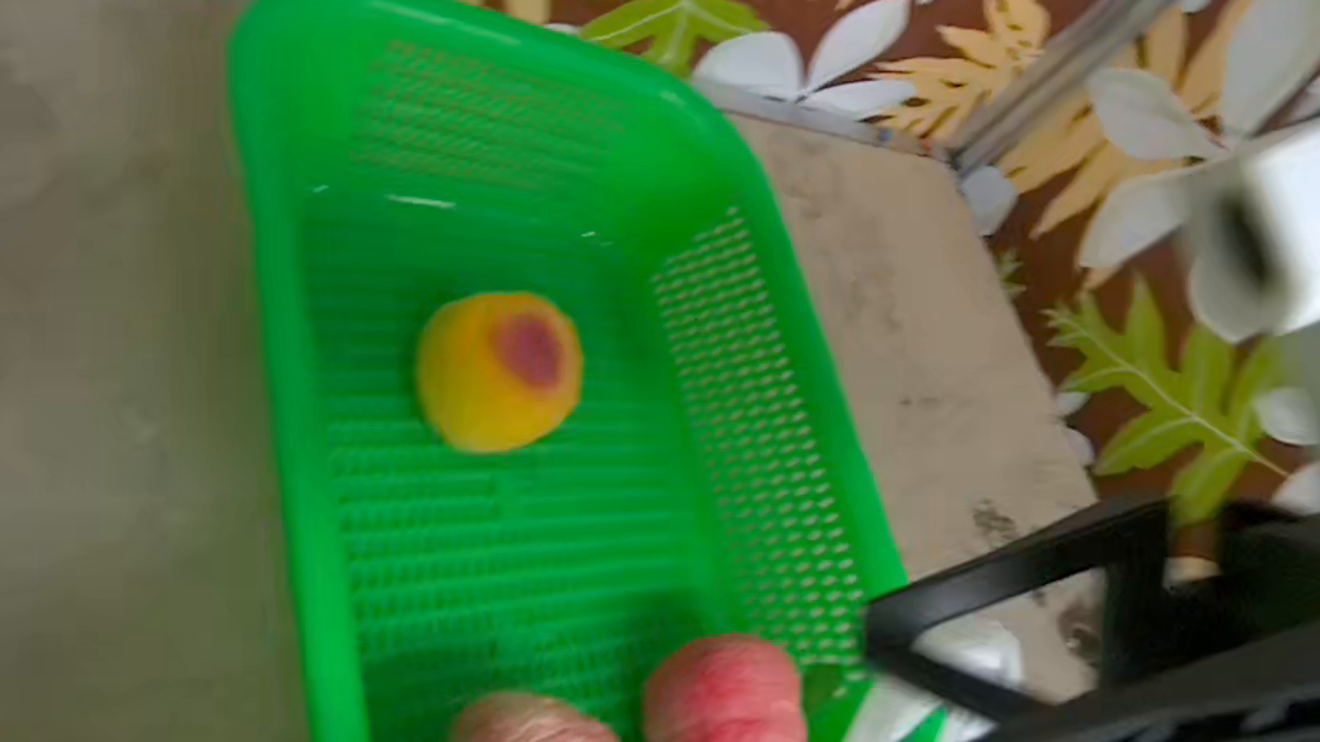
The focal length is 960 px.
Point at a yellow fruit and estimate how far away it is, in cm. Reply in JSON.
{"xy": [498, 346], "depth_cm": 40.0}
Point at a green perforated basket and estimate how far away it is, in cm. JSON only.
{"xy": [461, 149], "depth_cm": 47.1}
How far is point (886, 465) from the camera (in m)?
0.644
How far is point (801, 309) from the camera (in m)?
0.498
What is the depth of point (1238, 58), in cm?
77.8
